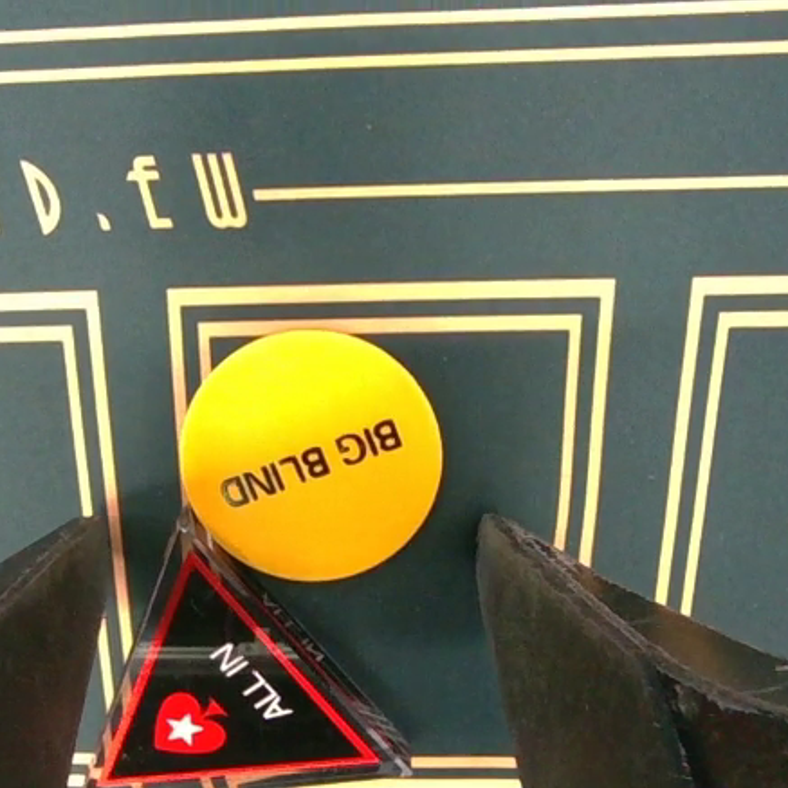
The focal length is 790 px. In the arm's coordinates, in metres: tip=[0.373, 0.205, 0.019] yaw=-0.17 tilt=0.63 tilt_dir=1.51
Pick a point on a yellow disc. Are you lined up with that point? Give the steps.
Yellow disc: pixel (311, 430)
Going straight down, the gripper lands at: (286, 574)
Gap right in the image ~ 0.005 m
Gap up in the image ~ 0.028 m
Image right, in the arm's axes = (cos(yaw), sin(yaw)) = (cos(-0.17), sin(-0.17)) = (0.986, -0.169)
Image up, in the arm's axes = (-sin(yaw), cos(yaw)) = (0.169, 0.986)
Move = gap right * image right + gap up * image up = 0.005 * (0.986, -0.169) + 0.028 * (0.169, 0.986) = (0.010, 0.027) m
New position = tip + move = (0.373, 0.205) + (0.010, 0.027) = (0.383, 0.232) m
Length of the move = sqrt(0.010**2 + 0.027**2) = 0.029 m
Lined up (within 0.02 m)? 0.029 >= 0.02, so no
